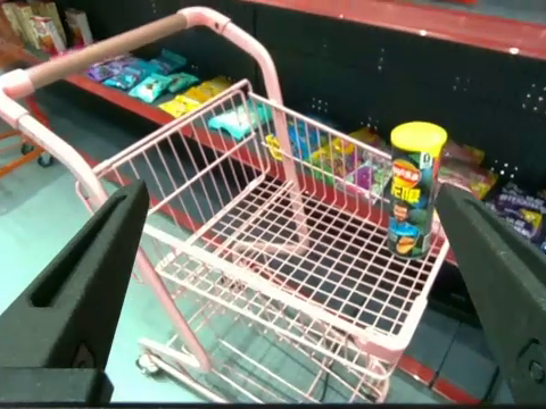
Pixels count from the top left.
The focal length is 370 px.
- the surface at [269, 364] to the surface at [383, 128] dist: 73.5 cm
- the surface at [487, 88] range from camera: 82.8 cm
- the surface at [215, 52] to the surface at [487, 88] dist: 82.9 cm
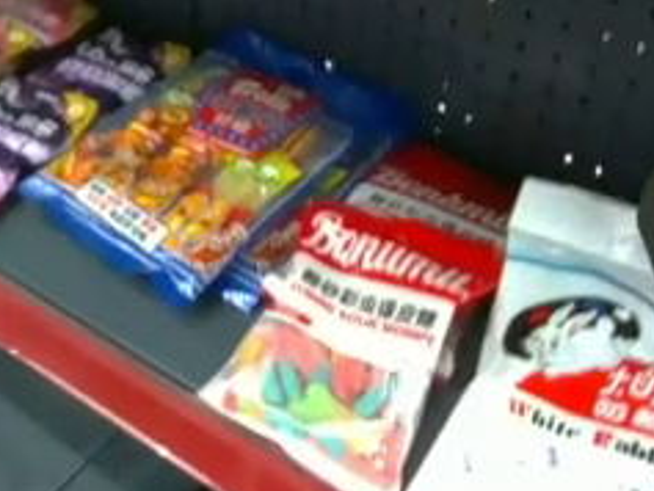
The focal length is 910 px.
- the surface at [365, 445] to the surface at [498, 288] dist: 12.1 cm
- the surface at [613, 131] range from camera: 62.5 cm
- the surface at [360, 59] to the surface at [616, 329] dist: 28.9 cm
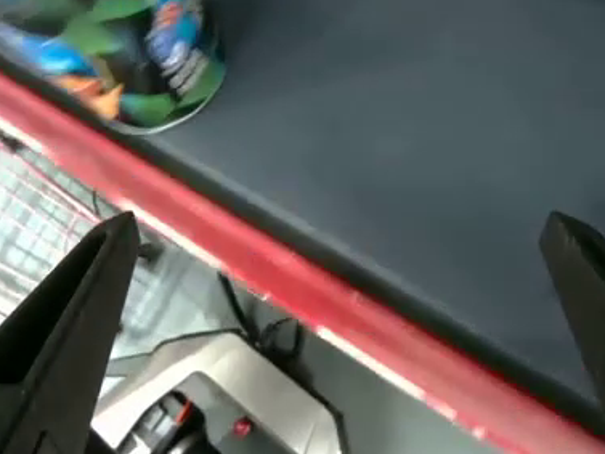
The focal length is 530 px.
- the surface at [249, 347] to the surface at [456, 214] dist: 78.1 cm
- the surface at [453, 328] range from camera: 18.3 cm
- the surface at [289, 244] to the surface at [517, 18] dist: 12.5 cm
